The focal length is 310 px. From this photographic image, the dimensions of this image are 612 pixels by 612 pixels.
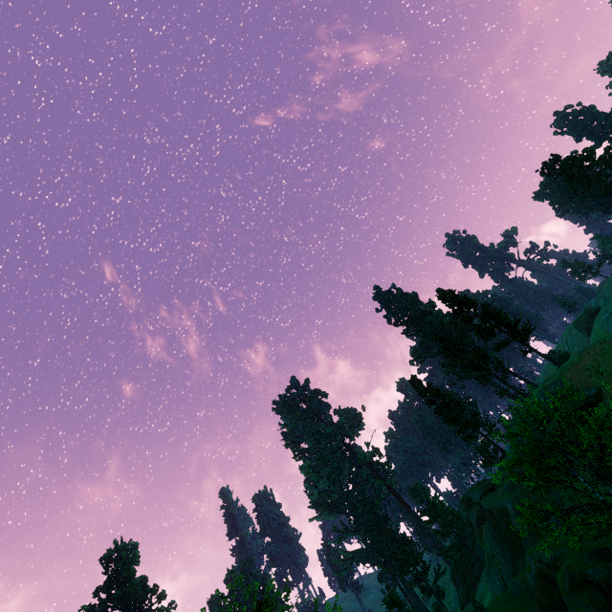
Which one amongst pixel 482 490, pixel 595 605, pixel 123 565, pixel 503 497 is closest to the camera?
pixel 595 605

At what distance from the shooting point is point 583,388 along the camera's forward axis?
2734cm

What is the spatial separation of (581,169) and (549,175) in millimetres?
4075

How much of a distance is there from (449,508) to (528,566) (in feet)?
129

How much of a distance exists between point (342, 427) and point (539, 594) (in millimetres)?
53414

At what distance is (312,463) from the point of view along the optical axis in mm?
76125

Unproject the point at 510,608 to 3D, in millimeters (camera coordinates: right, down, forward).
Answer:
(16784, 24881, 25156)

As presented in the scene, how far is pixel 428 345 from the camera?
66.9 meters

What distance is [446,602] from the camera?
66188 millimetres

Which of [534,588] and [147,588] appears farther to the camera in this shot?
[147,588]

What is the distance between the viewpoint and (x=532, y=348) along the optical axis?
3531 cm

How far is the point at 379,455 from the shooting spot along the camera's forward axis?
70.6 m

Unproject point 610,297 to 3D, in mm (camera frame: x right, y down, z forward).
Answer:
(63296, -1689, 63594)

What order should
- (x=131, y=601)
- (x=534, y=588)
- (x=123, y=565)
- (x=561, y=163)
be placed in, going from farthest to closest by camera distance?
(x=123, y=565), (x=131, y=601), (x=561, y=163), (x=534, y=588)

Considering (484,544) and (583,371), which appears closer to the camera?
(583,371)

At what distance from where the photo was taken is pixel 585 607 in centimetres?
1973

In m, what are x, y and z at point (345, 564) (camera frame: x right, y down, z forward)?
(9.28, 60.49, 71.56)

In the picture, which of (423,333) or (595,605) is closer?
(595,605)

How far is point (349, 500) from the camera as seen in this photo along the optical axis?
7275 cm

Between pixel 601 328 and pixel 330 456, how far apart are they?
62.6 m

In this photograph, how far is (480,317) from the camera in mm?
39656

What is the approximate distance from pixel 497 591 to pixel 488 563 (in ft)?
8.92

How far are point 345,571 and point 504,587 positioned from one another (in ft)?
172
